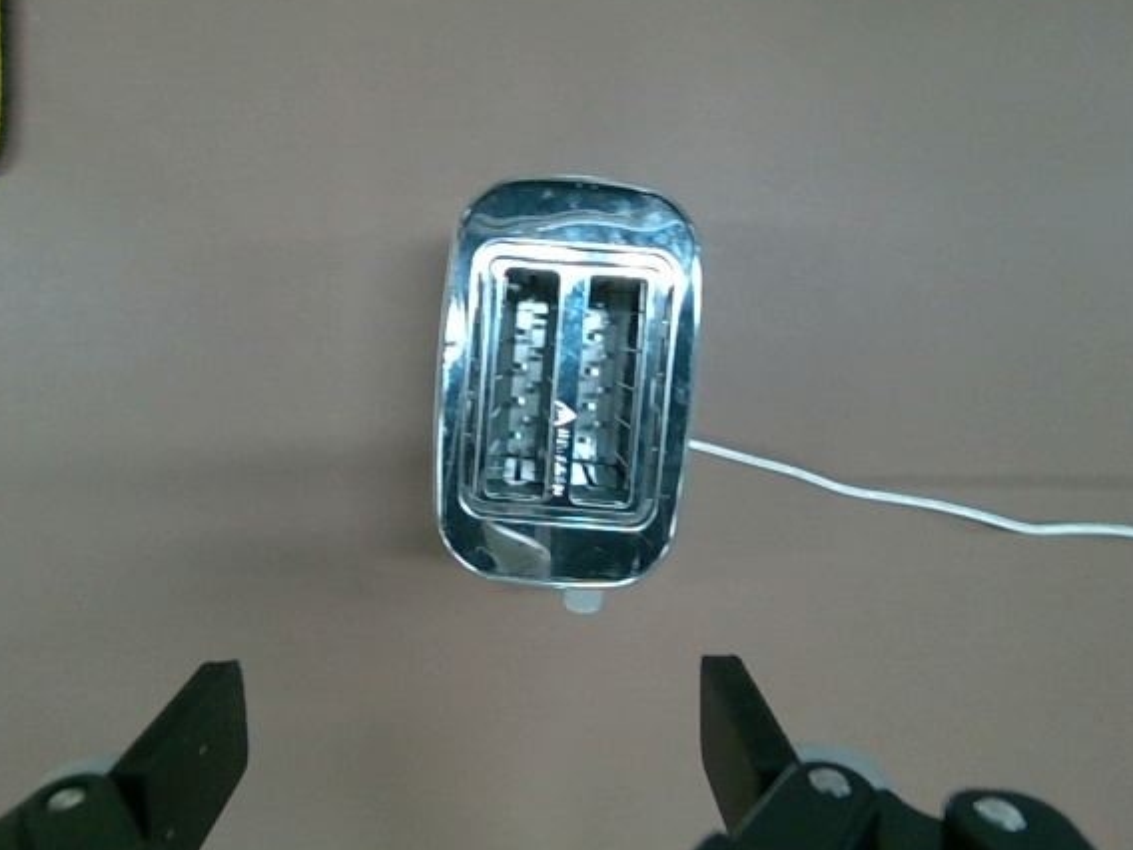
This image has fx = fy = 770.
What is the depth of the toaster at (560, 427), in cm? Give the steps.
Actual size ≈ 24.9 cm
Edges: (547, 585), (582, 178)
Apparent size = √((582 − 547)² + (585 − 178)²) = 409 px
Distance from the camera = focal length × actual size ÷ apparent size = 770 × 24.9 ÷ 409 = 46.9 cm
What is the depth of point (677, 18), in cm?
61.8
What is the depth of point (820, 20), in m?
0.617
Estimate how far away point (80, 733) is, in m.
0.670
